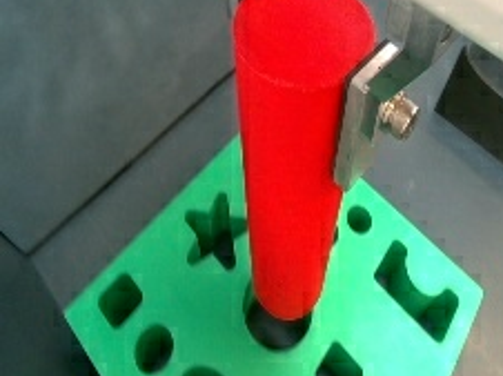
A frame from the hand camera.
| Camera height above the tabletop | 30.0 cm |
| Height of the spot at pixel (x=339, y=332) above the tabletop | 4.9 cm |
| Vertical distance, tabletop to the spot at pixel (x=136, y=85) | 3.9 cm |
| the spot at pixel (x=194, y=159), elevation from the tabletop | 0.0 cm |
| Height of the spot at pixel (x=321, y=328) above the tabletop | 4.9 cm |
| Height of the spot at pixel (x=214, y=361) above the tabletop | 4.9 cm |
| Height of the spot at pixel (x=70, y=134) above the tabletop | 4.1 cm |
